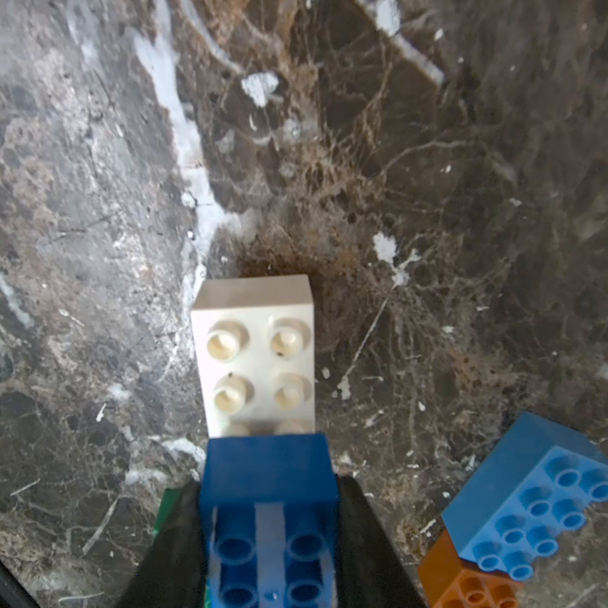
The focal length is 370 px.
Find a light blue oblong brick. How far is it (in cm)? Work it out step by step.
Position in the image: (531, 498)
Edges: (477, 565), (583, 435)
Apparent size = sqrt((583 - 477)^2 + (565 - 435)^2) = 168 px
True size: about 6.7 cm
Distance = focal length * true size / apparent size = 370 * 6.7 / 168 = 14.8 cm
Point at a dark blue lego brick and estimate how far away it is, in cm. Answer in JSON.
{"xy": [269, 509], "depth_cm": 8.4}
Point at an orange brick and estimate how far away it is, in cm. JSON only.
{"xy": [467, 588], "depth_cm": 16.4}
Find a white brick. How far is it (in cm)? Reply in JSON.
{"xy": [256, 355], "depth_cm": 9.8}
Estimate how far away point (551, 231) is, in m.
0.126
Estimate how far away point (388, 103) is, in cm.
11.2
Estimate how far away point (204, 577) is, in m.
0.085
